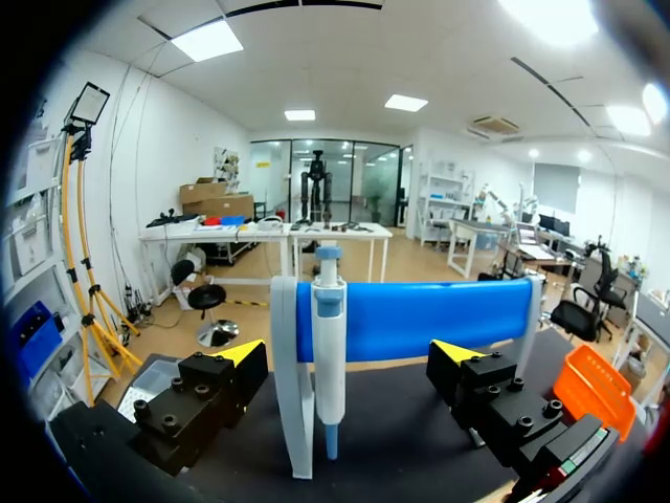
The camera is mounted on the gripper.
Input: Give the 3D distance separating the blue-topped stand @ (419,314) and the pipette @ (328,346).
Output: The straight-line distance between the blue-topped stand @ (419,314) and the pipette @ (328,346) is 0.08 meters.
Input: How much more remote from the camera is the point at (505,230) than the point at (211,326)?
Output: Seen from the camera, the point at (505,230) lies further off than the point at (211,326) by about 1.08 meters.
Input: In terms of distance from the camera, does the blue-topped stand @ (419,314) exceed the point at (278,95)?
Output: No
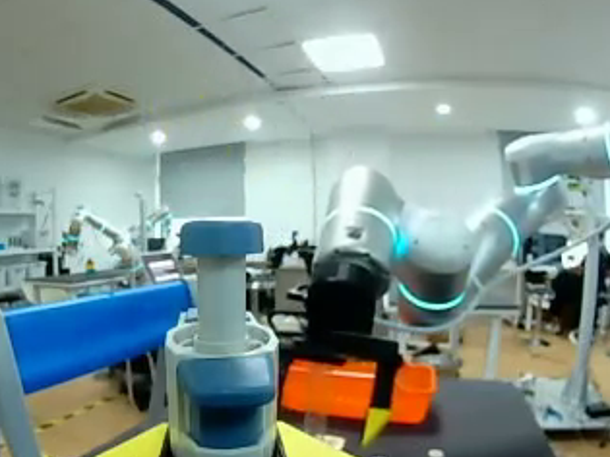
Input: Give the 3D distance separating the point at (24,248) and the point at (223,262).
Output: The straight-line distance between the point at (24,248) and the point at (223,262) is 5.06 meters.
Input: How much more remote from the camera is the point at (64,390) than the point at (84,415)?
Output: Seen from the camera, the point at (64,390) lies further off than the point at (84,415) by about 0.34 meters.
Input: In terms of distance from the camera, does the point at (223,262) exceed the point at (142,57)?
Output: No
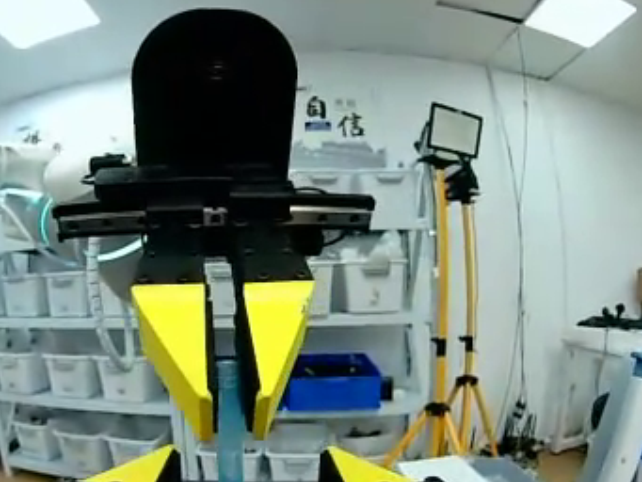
Input: Give the 3D distance separating the point at (104,398) and the point at (533,247).
Output: The straight-line distance between the point at (104,398) and the point at (533,247) is 2.72 meters.
Input: In terms of distance from the camera, does the point at (319,134) exceed the point at (104,398)?
Output: Yes
